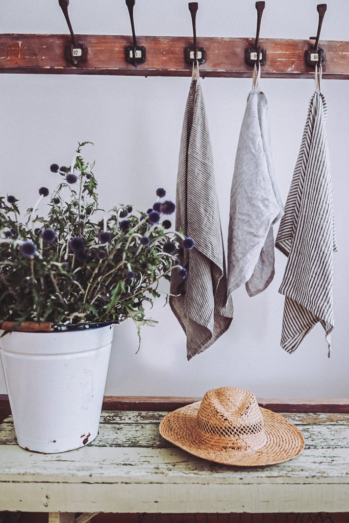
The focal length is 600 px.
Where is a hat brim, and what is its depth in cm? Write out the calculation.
Position in the image: (229, 455)
Edge pixels: (159, 430), (303, 447)
Apparent span = √((303 - 159)² + (447 - 430)²) = 145 px
Real span ≈ 35.0 cm
Distance from the camera = focal length × real span / apparent span = 600 × 35.0 / 145 = 144.8 cm
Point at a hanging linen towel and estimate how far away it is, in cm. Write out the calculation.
Position in the image: (202, 230)
Edge pixels: (194, 66), (202, 351)
Apparent span = √((202 - 194)² + (351 - 66)²) = 285 px
Real span ≈ 76.1 cm
Distance from the camera = focal length × real span / apparent span = 600 × 76.1 / 285 = 160.2 cm
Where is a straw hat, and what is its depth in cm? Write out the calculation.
Position in the image: (232, 430)
Edge pixels: (162, 419), (303, 441)
Apparent span = √((303 - 162)² + (441 - 419)²) = 143 px
Real span ≈ 33.6 cm
Distance from the camera = focal length × real span / apparent span = 600 × 33.6 / 143 = 141.0 cm
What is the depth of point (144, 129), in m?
1.867
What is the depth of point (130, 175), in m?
1.876
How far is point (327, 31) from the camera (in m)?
1.866
